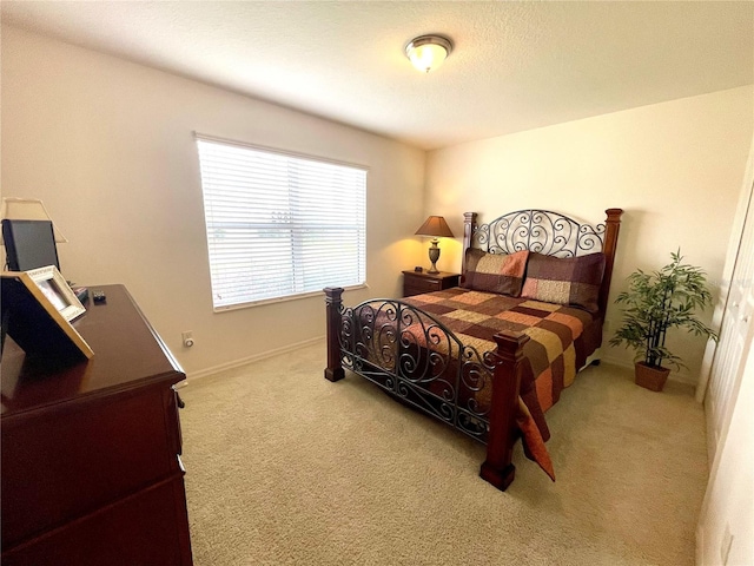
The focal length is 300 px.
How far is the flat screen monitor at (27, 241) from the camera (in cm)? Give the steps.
Endpoints: (4, 244), (56, 244)
True span ≈ 23.1 cm
Span in pixels = 56 - 4 = 52 px
Depth = focal length × true span / span in pixels = 300 × 23.1 / 52 = 133.3 cm
